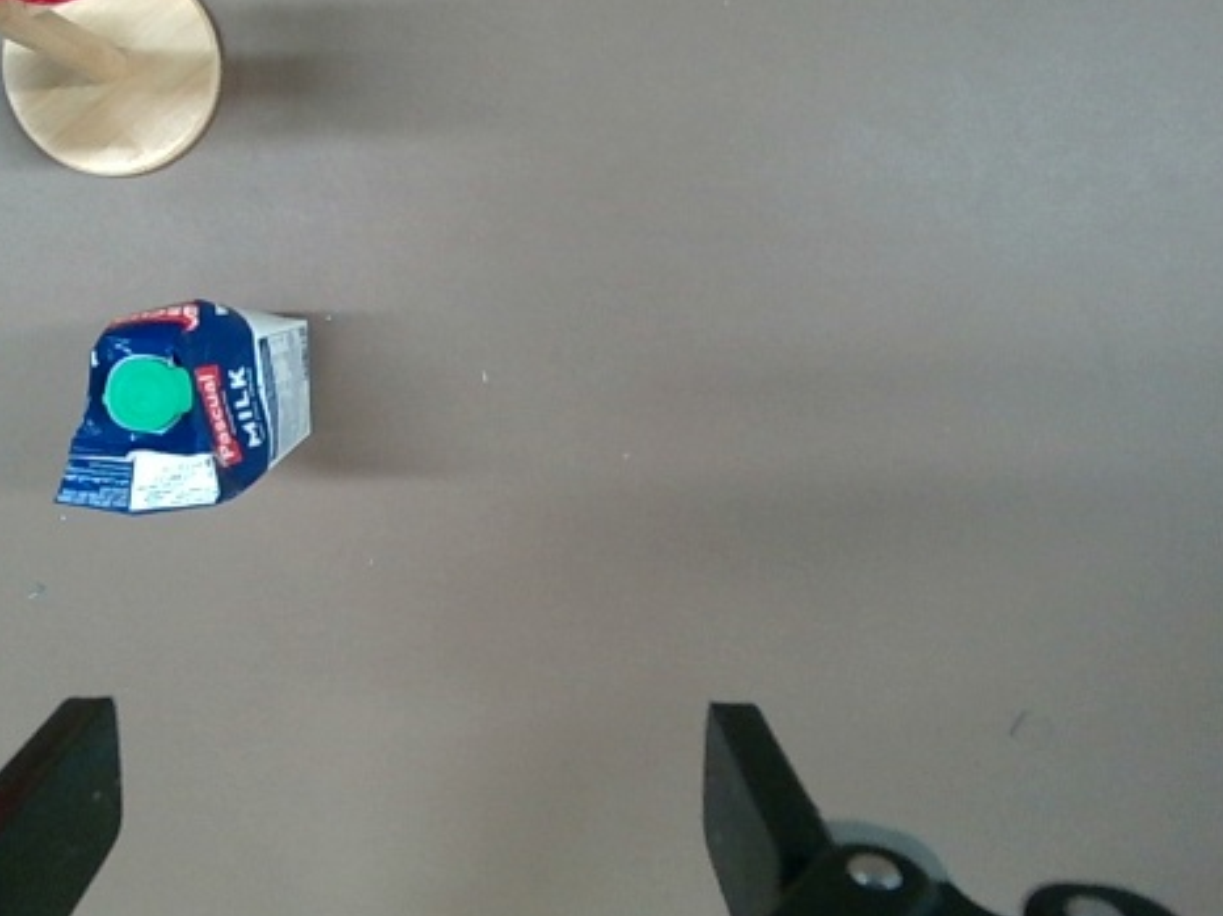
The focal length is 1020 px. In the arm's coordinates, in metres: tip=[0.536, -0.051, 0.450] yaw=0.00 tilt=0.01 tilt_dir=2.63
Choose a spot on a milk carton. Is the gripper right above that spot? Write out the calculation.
Milk carton: pixel (195, 384)
Spot straight below the gripper: (467, 421)
Offset right in the picture ~ -0.114 m
Offset up in the picture ~ 0.040 m
Picture right, in the arm's axes = (cos(yaw), sin(yaw)) = (cos(0.00), sin(0.00)) = (1.000, 0.000)
Picture up, in the arm's axes = (-sin(yaw), cos(yaw)) = (0.000, 1.000)
Move = offset right * picture right + offset up * picture up = -0.114 * (1.000, 0.000) + 0.040 * (0.000, 1.000) = (-0.114, 0.040) m
New position = tip + move = (0.536, -0.051) + (-0.114, 0.040) = (0.422, -0.011) m
Distance to move = sqrt((-0.114)**2 + 0.040**2) = 0.121 m
Lined up (within 0.02 m)? 0.121 >= 0.02, so no
